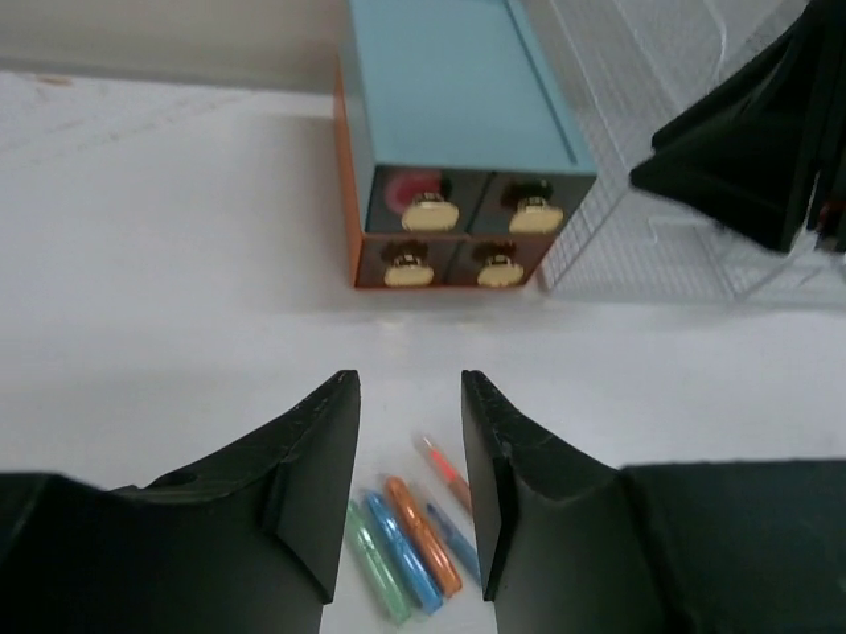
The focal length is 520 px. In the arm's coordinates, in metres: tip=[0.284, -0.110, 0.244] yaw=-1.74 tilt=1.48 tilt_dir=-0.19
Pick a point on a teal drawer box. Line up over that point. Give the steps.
Teal drawer box: at (463, 124)
Going straight down, the gripper lands at: (343, 543)
Error right in the image ≈ 0.052 m
Error up in the image ≈ 0.249 m
Image right, in the arm's axes = (cos(yaw), sin(yaw)) = (cos(-1.74), sin(-1.74)) = (-0.168, -0.986)
Image up, in the arm's axes = (-sin(yaw), cos(yaw)) = (0.986, -0.168)
Move = error right × image right + error up × image up = 0.052 × (-0.168, -0.986) + 0.249 × (0.986, -0.168) = (0.237, -0.093) m
Goal = tip + move = (0.284, -0.110) + (0.237, -0.093) = (0.521, -0.203) m
Distance to move = √(0.237² + (-0.093)²) = 0.255 m
Lined up before moving (within 0.02 m)? 0.255 ≥ 0.02, so no
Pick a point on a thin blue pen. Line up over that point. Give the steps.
Thin blue pen: at (421, 584)
Going straight down, the gripper lands at: (343, 543)
Error right in the image ≈ 0.048 m
Error up in the image ≈ -0.027 m
Image right, in the arm's axes = (cos(yaw), sin(yaw)) = (cos(-1.74), sin(-1.74)) = (-0.168, -0.986)
Image up, in the arm's axes = (-sin(yaw), cos(yaw)) = (0.986, -0.168)
Move = error right × image right + error up × image up = 0.048 × (-0.168, -0.986) + (-0.027) × (0.986, -0.168) = (-0.035, -0.043) m
Goal = tip + move = (0.284, -0.110) + (-0.035, -0.043) = (0.249, -0.153) m
Distance to move = √((-0.035)² + (-0.043)²) = 0.055 m
Lined up before moving (within 0.02 m)? 0.055 ≥ 0.02, so no
